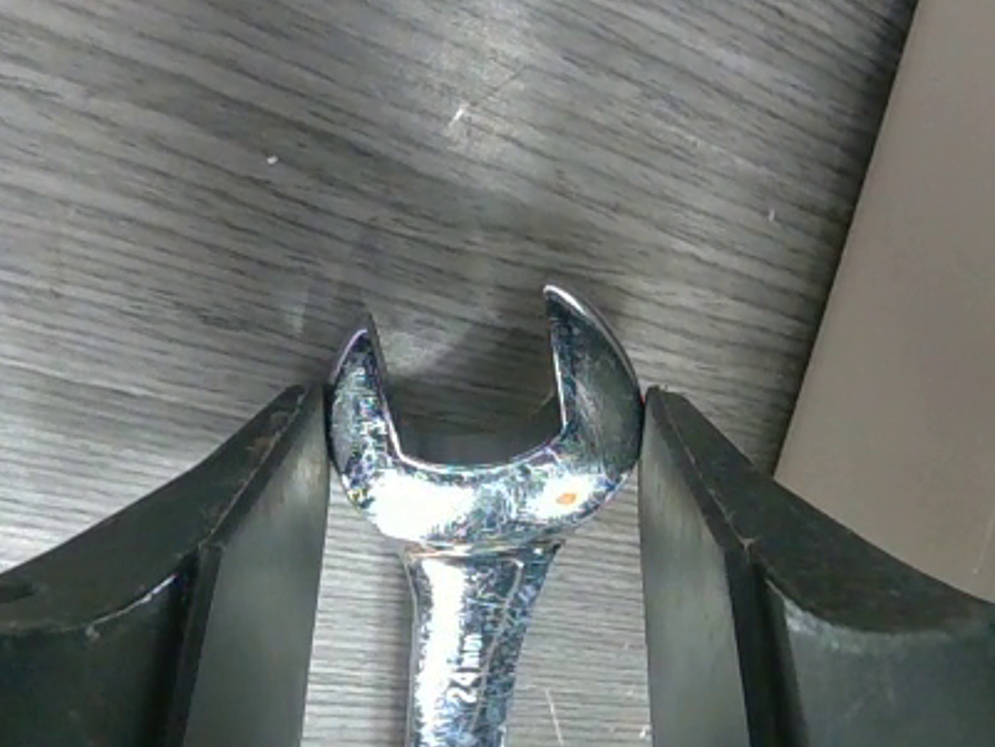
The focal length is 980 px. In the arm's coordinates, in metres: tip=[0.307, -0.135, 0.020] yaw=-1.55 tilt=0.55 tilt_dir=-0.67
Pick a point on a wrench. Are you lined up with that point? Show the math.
Wrench: at (477, 517)
Going straight down, the gripper lands at: (472, 410)
Gap right in the picture: about -0.004 m
Gap up in the picture: about -0.010 m
Picture right, in the arm's axes = (cos(yaw), sin(yaw)) = (cos(-1.55), sin(-1.55)) = (0.021, -1.000)
Picture up, in the arm's axes = (-sin(yaw), cos(yaw)) = (1.000, 0.021)
Move = gap right * picture right + gap up * picture up = -0.004 * (0.021, -1.000) + (-0.010) * (1.000, 0.021) = (-0.010, 0.004) m
New position = tip + move = (0.307, -0.135) + (-0.010, 0.004) = (0.297, -0.131) m
Length of the move = sqrt((-0.010)^2 + 0.004^2) = 0.011 m
Lined up (within 0.02 m)? 0.011 < 0.02, so yes
